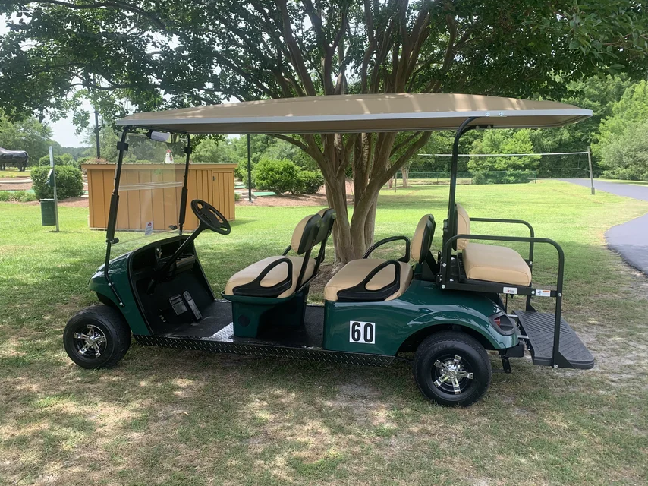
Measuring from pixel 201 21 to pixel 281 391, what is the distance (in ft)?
13.7

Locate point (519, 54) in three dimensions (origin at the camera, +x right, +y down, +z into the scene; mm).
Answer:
(1889, -1823, 5255)

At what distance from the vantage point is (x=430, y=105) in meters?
3.13

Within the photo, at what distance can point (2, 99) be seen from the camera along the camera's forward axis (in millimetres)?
5810

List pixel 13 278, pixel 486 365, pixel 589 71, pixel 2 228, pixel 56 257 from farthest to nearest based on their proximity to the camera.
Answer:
1. pixel 2 228
2. pixel 56 257
3. pixel 13 278
4. pixel 589 71
5. pixel 486 365

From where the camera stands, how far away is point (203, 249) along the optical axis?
29.3ft

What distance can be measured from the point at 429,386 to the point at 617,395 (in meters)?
1.28

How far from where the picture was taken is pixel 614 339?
4.65 m

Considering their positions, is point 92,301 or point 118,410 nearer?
point 118,410

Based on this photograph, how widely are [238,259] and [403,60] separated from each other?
146 inches

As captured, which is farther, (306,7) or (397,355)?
(306,7)

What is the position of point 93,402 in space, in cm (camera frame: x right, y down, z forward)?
(-141, 98, 336)

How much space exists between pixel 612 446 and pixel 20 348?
4194 mm

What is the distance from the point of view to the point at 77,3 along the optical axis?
6501mm

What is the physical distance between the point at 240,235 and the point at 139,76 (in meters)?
4.96

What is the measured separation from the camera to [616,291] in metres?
6.39

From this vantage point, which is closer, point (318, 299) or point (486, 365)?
point (486, 365)

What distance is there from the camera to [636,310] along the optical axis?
5524 mm

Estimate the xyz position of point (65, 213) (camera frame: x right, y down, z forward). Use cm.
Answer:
(-688, -80, 1457)

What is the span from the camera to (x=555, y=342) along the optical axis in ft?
10.4

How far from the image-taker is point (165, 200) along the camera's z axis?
4.27 metres

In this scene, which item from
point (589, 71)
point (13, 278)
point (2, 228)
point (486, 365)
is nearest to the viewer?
point (486, 365)

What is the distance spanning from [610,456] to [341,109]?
2363 millimetres
